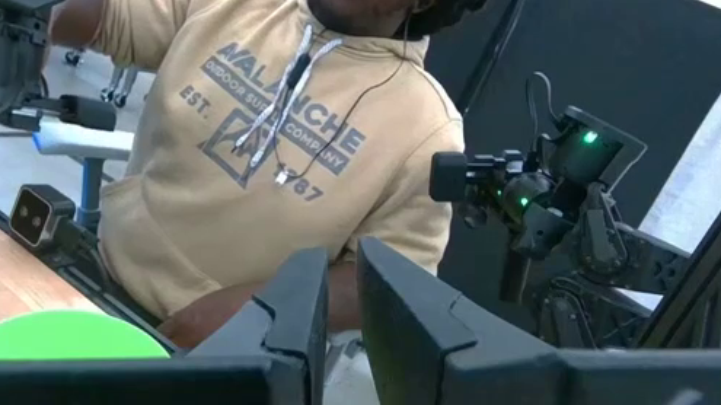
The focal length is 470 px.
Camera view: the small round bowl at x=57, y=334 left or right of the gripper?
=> Left, as far as I can tell.
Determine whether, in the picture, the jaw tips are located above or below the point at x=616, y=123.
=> The jaw tips appear below the point at x=616, y=123 in the picture.
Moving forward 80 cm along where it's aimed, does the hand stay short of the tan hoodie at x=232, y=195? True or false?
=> false
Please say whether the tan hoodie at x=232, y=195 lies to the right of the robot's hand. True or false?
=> false
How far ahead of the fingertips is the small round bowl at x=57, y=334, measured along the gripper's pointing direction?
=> 6.1 in more.
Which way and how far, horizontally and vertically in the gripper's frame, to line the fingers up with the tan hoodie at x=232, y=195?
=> Go 2.9 in left and 5.2 in down.
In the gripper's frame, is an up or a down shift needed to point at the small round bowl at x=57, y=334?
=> It's down.
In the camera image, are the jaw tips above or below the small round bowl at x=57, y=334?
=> In the camera image, the jaw tips are above the small round bowl at x=57, y=334.
